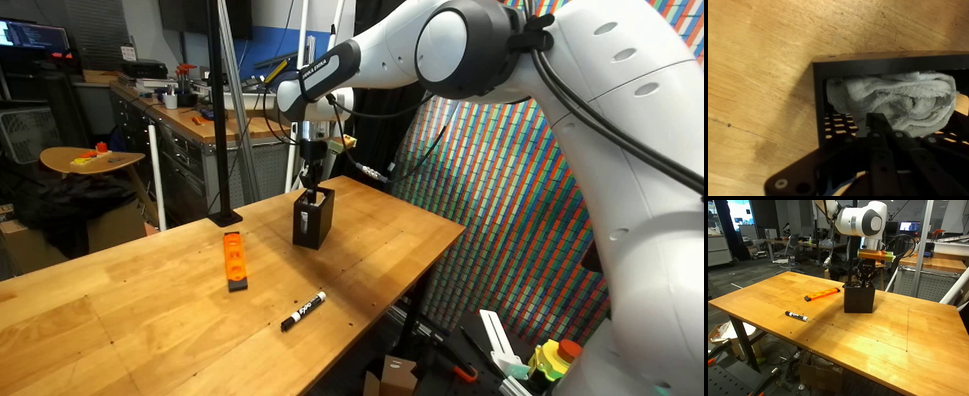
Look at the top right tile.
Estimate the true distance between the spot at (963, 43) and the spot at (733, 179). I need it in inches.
approx 14.9 inches
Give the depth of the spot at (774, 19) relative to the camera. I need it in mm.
Depth: 244 millimetres.
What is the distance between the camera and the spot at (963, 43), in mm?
It's roughly 271 millimetres from the lens.
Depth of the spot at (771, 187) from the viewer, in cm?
8.3 centimetres from the camera.
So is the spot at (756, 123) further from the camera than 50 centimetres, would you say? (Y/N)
N
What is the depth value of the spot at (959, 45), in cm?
Depth: 27.1 centimetres.
